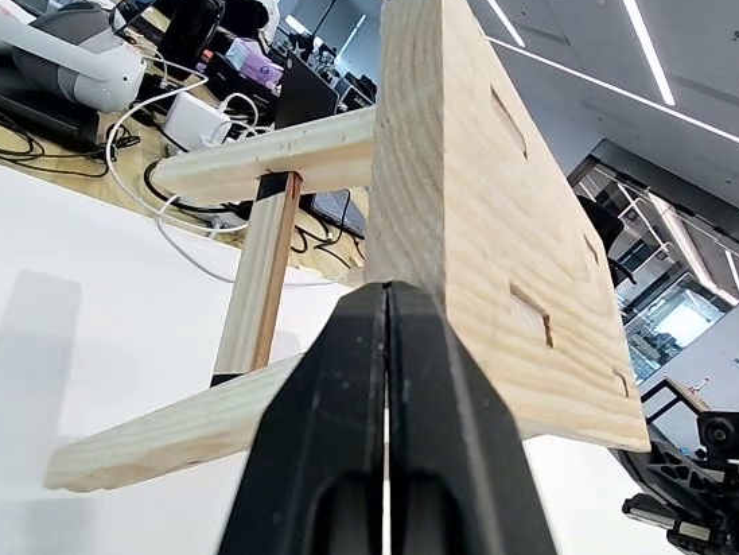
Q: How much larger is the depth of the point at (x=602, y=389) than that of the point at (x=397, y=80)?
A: It's 5.1 cm deeper.
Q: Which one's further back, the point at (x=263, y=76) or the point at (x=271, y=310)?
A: The point at (x=263, y=76) lies farther out.
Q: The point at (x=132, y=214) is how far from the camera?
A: 45.0 cm or so.
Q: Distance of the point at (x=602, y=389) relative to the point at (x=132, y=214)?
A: roughly 46.3 cm
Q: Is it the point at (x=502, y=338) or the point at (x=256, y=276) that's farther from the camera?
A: It's the point at (x=256, y=276).
